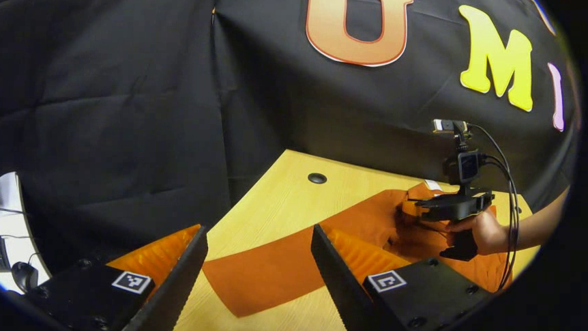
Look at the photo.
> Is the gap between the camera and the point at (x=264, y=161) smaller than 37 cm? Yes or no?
No.
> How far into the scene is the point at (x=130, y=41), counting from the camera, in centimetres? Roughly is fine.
Roughly 36 cm.
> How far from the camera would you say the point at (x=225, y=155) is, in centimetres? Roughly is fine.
About 72 cm.
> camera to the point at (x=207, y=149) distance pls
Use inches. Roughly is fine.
I'd estimate 26 in.
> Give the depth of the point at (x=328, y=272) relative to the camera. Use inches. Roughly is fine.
The camera is 5 in from the point at (x=328, y=272).
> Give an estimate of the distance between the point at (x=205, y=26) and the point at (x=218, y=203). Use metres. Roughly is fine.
It's about 0.70 m.
